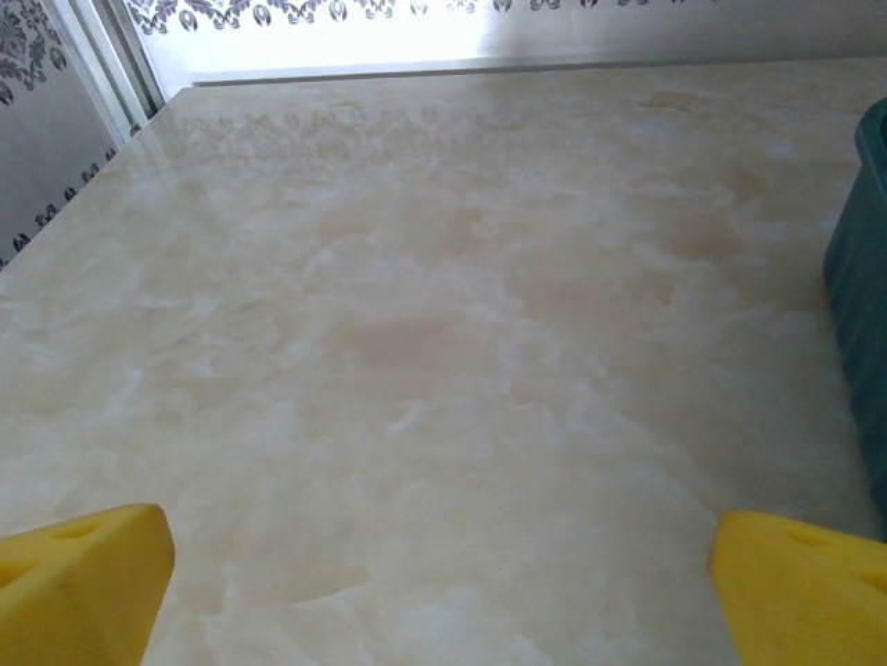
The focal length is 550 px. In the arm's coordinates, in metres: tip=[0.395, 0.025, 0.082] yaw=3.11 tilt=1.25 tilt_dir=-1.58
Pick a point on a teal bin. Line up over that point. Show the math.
Teal bin: pixel (854, 267)
Where the gripper would land: (451, 656)
Offset right in the image ≈ 0.139 m
Offset up in the image ≈ 0.105 m
Image right, in the arm's axes = (cos(yaw), sin(yaw)) = (cos(3.11), sin(3.11)) = (-1.000, 0.032)
Image up, in the arm's axes = (-sin(yaw), cos(yaw)) = (-0.032, -1.000)
Move = offset right · image right + offset up · image up = 0.139 · (-1.000, 0.032) + 0.105 · (-0.032, -1.000) = (-0.142, -0.101) m
Target = tip + move = (0.395, 0.025) + (-0.142, -0.101) = (0.253, -0.076) m
Length of the move = √((-0.142)² + (-0.101)²) = 0.174 m
Lined up to begin with (within 0.02 m)? 0.174 ≥ 0.02, so no
